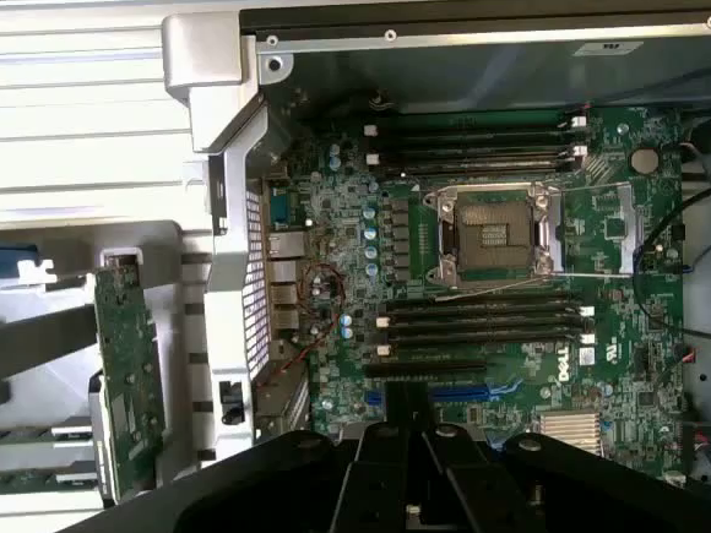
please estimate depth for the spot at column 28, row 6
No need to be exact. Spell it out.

Thirty-seven centimetres.

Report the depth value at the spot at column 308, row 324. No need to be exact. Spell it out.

Thirty-six centimetres.

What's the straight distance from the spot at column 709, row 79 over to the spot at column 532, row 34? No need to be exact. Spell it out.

Fifteen centimetres.

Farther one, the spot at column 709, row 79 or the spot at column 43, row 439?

The spot at column 43, row 439.

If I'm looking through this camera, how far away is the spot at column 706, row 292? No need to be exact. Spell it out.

Thirty-five centimetres.

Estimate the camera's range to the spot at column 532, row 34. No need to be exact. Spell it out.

Twenty-one centimetres.

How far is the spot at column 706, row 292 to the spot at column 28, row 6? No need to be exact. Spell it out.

Fifty-six centimetres.

